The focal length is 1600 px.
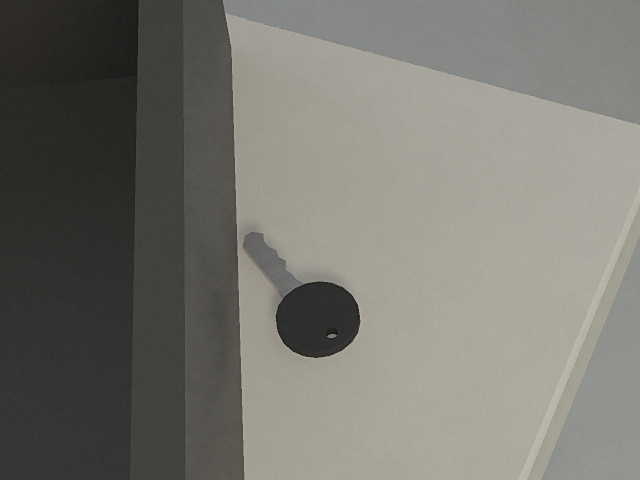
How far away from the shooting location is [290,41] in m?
0.591

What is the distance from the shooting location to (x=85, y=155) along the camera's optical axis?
22.15 inches

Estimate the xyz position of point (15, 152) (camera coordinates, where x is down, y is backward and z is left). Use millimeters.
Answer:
(-31, -566, 108)

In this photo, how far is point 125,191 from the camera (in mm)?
551

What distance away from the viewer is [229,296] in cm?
49.2

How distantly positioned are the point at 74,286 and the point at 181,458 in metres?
0.186

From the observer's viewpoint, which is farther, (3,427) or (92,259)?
(92,259)

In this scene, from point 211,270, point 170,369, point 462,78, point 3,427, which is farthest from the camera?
point 462,78

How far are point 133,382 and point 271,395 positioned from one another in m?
0.139

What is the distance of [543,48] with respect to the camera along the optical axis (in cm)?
172.6

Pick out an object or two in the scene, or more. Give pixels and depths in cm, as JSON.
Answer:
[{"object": "key", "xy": [306, 305], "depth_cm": 51.6}]

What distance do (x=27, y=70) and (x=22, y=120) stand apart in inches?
0.73

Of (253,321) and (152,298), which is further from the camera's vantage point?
(253,321)

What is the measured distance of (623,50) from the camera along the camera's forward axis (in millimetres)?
1715

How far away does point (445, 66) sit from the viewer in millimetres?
1722

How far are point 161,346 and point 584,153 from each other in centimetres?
22.5

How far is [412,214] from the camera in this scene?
1.768 feet

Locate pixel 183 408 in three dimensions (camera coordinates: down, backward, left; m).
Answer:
(0.038, -0.361, 0.031)
